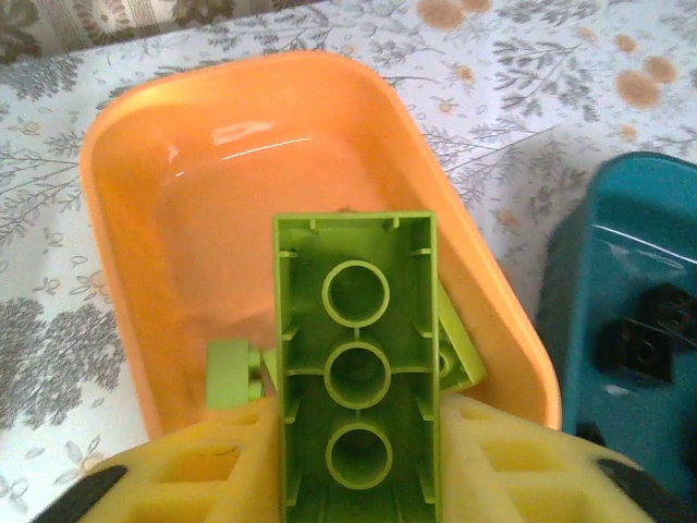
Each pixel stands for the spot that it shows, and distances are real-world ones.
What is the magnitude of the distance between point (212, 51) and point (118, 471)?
0.318 metres

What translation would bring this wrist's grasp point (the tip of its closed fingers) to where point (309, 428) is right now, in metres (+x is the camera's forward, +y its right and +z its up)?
(-0.002, -0.011, -0.002)

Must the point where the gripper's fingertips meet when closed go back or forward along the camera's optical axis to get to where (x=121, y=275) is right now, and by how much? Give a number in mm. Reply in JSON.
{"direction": "forward", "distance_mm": 84}

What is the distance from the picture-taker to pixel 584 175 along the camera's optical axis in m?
0.316

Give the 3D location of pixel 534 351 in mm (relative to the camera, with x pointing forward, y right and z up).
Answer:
(189, 81, -40)

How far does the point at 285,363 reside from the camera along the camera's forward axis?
85 mm

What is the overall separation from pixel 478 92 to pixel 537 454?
1.046 ft

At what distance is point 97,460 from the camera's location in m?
0.205

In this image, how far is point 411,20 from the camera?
0.353m

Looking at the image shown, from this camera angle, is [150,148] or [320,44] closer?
[150,148]

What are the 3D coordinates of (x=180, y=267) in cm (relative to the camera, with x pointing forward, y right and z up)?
(24.1, -9.8, -0.3)

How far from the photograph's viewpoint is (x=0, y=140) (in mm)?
261

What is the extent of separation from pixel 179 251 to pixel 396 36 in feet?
0.804

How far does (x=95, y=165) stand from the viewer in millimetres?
194

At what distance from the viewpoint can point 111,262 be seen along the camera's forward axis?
6.92 inches

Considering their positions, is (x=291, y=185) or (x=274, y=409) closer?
(x=274, y=409)

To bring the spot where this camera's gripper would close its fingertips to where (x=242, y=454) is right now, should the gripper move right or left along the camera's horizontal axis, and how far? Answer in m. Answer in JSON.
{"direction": "left", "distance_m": 0.019}

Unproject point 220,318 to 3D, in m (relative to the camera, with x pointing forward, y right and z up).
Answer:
(0.234, -0.073, -0.031)

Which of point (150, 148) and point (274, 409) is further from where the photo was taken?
point (150, 148)

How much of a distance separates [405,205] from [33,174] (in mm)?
227

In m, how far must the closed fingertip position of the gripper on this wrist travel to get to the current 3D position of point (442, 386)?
0.134

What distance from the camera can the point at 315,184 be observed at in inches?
10.81

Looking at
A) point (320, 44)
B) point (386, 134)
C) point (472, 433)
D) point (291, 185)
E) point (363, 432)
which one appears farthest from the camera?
point (320, 44)

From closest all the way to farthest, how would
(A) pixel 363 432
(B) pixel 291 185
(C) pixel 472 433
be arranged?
(C) pixel 472 433
(A) pixel 363 432
(B) pixel 291 185

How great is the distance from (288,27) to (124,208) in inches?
8.12

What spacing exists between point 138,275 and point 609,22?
1.485 ft

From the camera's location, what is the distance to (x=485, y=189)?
298 mm
